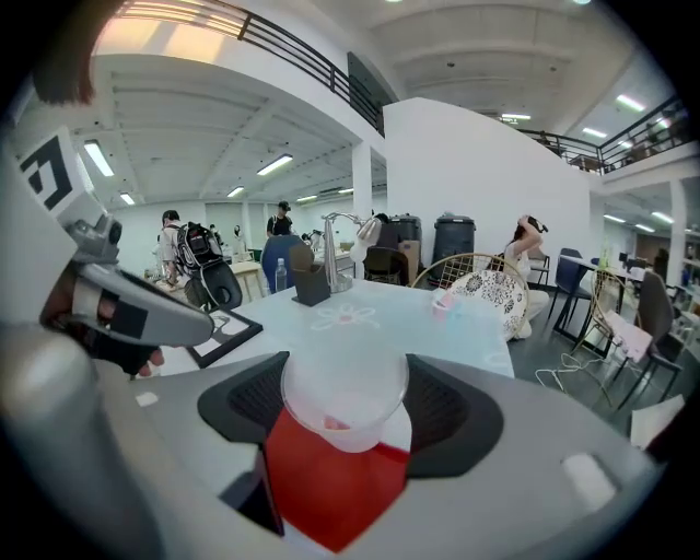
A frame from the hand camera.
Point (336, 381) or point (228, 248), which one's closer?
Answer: point (336, 381)
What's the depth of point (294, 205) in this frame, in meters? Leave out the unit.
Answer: 5.37
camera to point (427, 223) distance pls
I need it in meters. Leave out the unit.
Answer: 2.63
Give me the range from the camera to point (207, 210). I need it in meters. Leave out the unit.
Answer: 4.37
